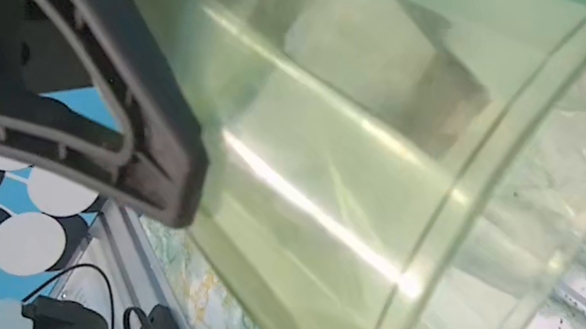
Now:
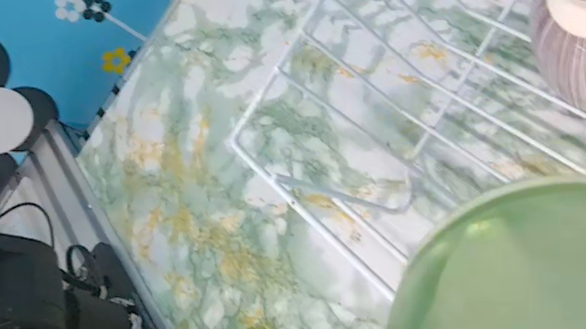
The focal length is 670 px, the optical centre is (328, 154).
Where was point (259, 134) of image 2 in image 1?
hidden
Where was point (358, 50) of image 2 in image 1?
hidden
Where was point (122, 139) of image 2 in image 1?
hidden
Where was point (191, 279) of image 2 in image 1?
out of view
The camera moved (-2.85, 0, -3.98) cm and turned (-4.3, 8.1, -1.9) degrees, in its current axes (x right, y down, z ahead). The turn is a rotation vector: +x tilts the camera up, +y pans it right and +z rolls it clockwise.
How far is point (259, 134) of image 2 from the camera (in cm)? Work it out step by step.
Match in image 1: hidden, so can't triangulate
Depth by eye ≈ 55.6 cm
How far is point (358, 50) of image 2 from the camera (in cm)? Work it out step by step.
Match in image 1: hidden, so can't triangulate
Depth by eye ≈ 52.2 cm
